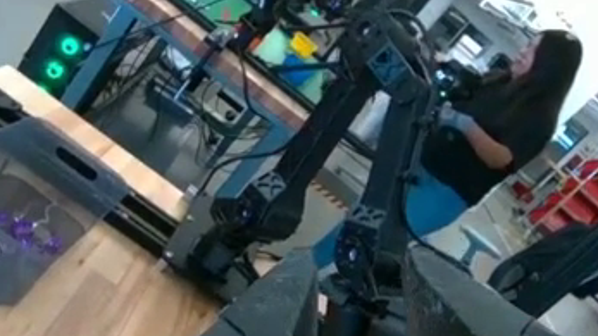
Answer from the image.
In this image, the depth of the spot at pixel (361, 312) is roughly 59.3 centimetres.
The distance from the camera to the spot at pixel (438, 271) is 9.2 centimetres.
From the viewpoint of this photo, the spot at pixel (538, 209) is 485.8 centimetres away.
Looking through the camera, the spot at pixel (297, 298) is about 8.1 centimetres away.
